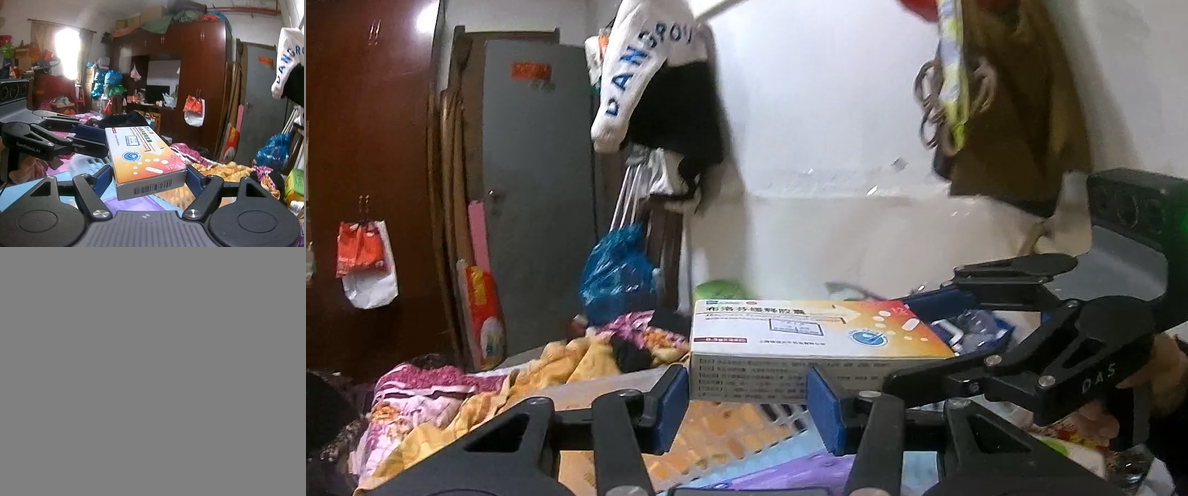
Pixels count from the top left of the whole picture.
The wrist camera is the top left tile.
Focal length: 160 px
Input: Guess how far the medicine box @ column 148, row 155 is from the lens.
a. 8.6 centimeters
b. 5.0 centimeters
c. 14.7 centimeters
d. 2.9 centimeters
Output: c
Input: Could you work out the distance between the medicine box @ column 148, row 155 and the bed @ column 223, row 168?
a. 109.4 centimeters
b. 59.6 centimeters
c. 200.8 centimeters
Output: a
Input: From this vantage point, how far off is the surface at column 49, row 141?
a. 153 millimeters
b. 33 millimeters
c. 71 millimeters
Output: a
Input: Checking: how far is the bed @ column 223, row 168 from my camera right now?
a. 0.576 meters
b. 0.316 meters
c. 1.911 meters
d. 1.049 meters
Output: d
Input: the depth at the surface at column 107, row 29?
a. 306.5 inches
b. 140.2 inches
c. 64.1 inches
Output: b
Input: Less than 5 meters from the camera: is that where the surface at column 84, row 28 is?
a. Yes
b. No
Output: a
